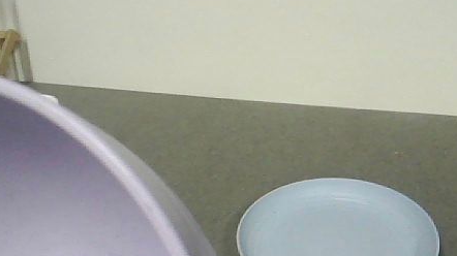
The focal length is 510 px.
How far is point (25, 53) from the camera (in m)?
1.136
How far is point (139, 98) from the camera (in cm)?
103.0
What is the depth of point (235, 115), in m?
0.929
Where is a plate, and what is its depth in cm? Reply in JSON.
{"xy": [348, 243], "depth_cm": 59.2}
